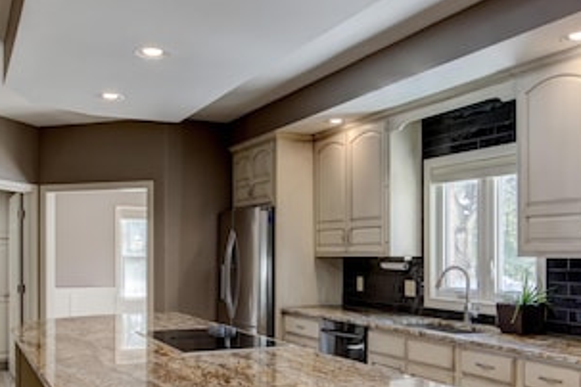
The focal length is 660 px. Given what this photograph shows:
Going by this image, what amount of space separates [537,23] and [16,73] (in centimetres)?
267

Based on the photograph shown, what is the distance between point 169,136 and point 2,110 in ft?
4.69

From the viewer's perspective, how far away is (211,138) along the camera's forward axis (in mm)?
6195

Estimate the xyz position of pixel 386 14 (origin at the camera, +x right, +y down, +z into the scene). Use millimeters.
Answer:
(472, -881, 3372)

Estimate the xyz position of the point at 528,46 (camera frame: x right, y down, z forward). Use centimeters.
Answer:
(110, -67, 316)

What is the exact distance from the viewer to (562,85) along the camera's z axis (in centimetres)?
327

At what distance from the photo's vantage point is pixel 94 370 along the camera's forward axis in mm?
2421

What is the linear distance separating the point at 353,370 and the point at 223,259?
11.3 feet

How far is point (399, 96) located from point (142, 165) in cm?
282

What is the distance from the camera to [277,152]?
17.2 ft

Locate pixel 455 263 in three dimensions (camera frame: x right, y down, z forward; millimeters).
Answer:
(1109, 481, 4442)

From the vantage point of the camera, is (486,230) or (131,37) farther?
(486,230)

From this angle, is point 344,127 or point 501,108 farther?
point 344,127

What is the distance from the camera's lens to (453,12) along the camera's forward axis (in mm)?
3349

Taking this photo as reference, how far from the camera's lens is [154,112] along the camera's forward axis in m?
4.74

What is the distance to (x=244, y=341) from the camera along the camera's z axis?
3206 millimetres

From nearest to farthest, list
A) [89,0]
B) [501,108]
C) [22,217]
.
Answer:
[89,0], [501,108], [22,217]

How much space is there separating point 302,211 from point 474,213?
1470mm

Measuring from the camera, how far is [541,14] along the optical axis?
291 centimetres

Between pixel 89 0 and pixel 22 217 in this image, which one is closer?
pixel 89 0

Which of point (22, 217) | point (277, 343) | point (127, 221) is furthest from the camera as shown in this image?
point (127, 221)

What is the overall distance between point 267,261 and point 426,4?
8.23ft

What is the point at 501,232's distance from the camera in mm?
4108
